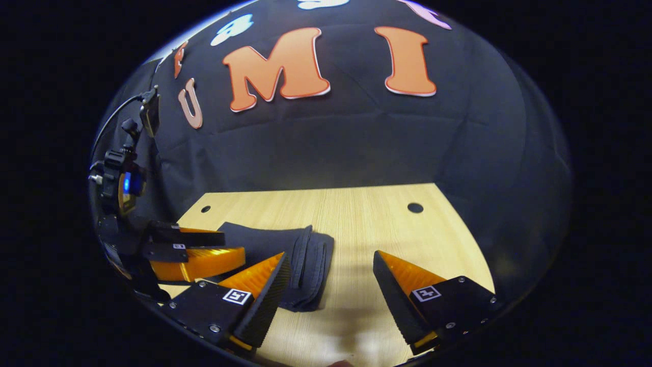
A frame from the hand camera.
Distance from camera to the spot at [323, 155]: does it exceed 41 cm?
no

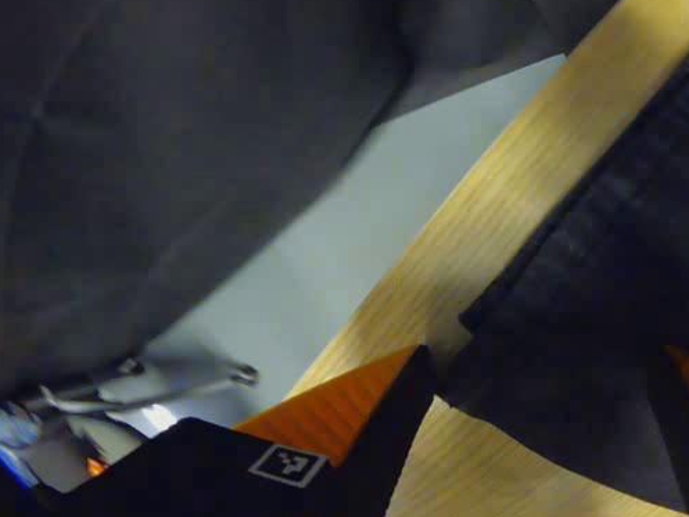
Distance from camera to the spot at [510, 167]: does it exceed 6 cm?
yes

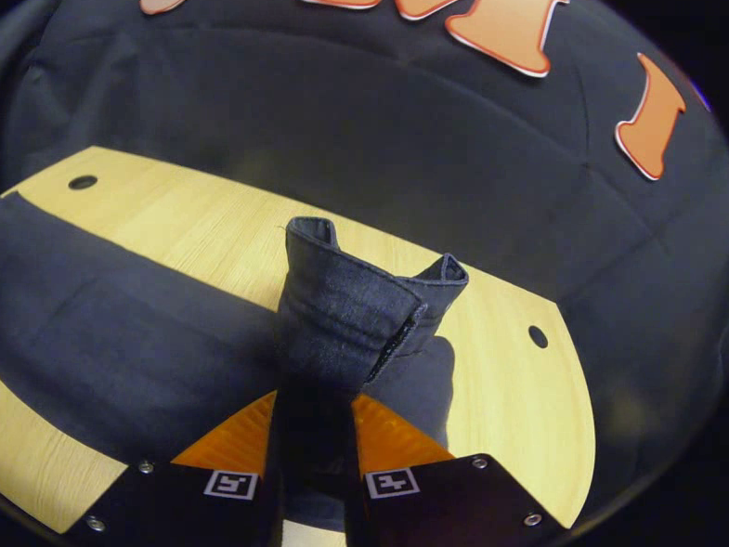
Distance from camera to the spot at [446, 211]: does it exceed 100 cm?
no

